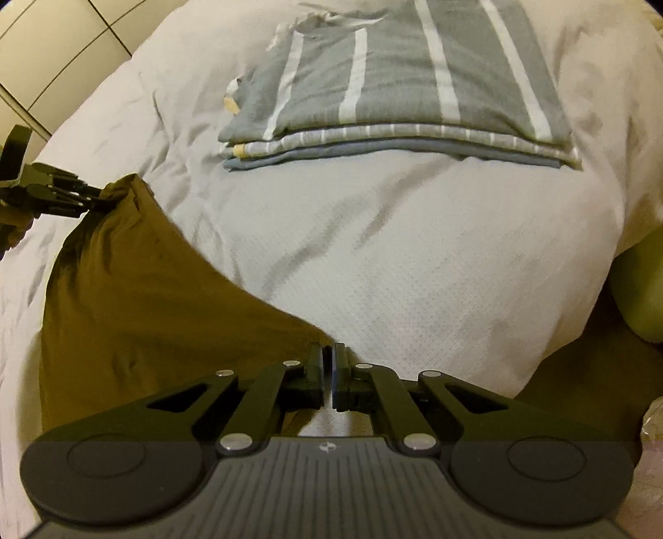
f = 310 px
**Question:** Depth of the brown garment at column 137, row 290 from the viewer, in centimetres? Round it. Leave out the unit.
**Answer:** 24

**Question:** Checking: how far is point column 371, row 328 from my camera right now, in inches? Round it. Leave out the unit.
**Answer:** 7

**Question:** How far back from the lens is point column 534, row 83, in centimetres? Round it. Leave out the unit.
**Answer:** 18

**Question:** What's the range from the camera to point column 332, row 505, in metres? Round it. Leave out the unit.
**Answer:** 0.04

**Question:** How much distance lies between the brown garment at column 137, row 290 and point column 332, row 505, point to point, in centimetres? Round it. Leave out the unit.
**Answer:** 26

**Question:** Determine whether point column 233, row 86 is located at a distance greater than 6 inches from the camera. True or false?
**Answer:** true

